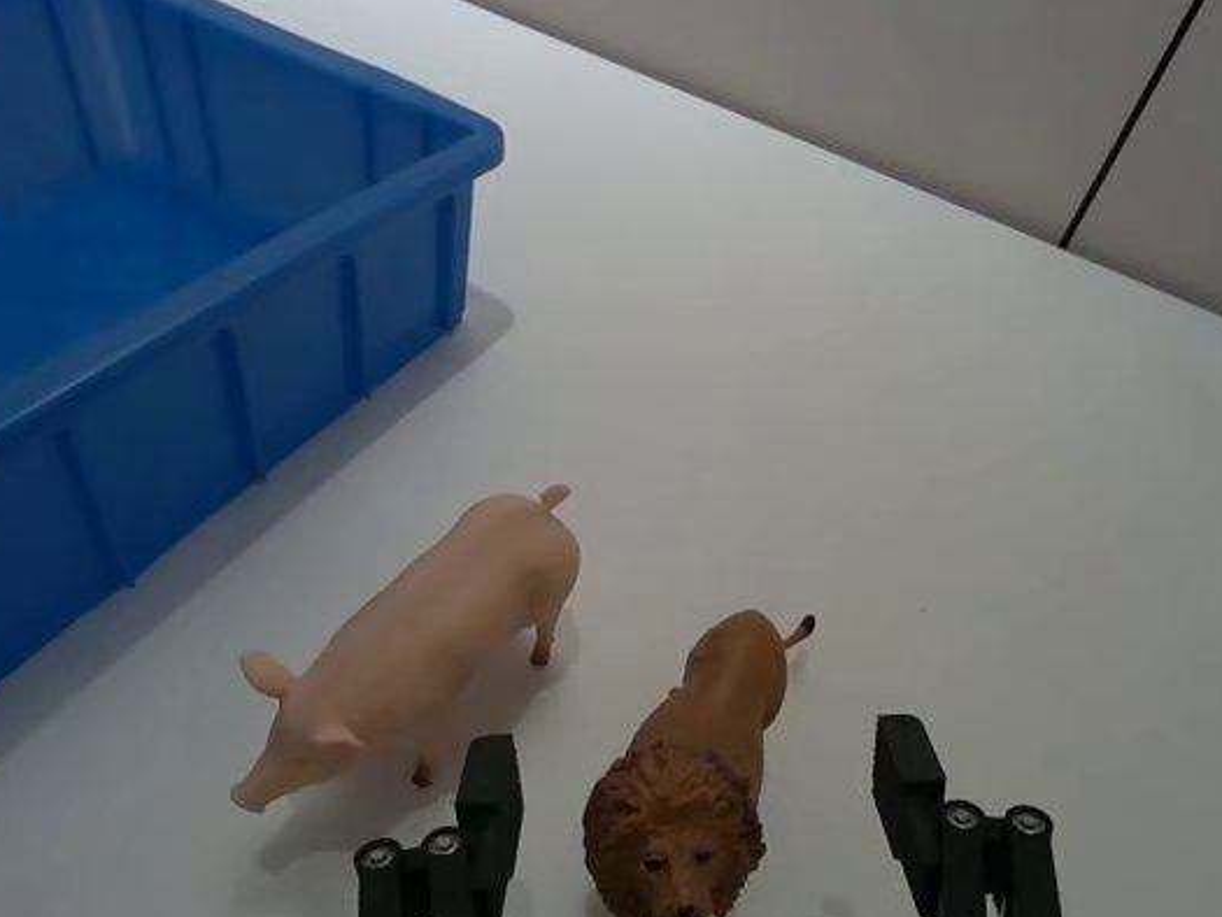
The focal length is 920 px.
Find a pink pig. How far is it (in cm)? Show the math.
Location: (496, 578)
Opposite edges: (270, 728), (575, 545)
Apparent span = √((575 − 270)² + (728 − 545)²) = 356 px
Physical span ≈ 7.7 cm
Depth = focal length × physical span / apparent span = 920 × 7.7 / 356 = 19.9 cm
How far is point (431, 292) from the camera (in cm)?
31.0
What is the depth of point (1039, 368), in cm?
39.7
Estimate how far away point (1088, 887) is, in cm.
23.2
